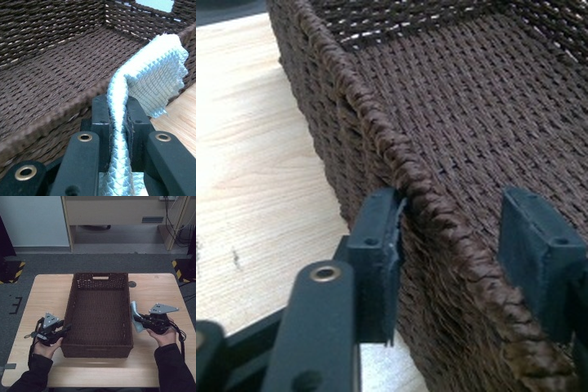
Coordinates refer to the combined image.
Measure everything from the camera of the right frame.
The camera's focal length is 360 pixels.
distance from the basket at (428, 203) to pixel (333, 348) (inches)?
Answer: 1.8
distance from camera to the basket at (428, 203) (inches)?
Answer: 3.6
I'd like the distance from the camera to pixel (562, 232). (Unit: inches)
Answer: 3.0
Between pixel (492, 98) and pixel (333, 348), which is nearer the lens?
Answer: pixel (333, 348)
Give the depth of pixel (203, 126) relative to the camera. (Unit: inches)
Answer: 11.6
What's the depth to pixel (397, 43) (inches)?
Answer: 12.9
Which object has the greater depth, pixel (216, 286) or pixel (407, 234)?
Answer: pixel (216, 286)
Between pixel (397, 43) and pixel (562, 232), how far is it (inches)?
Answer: 11.6
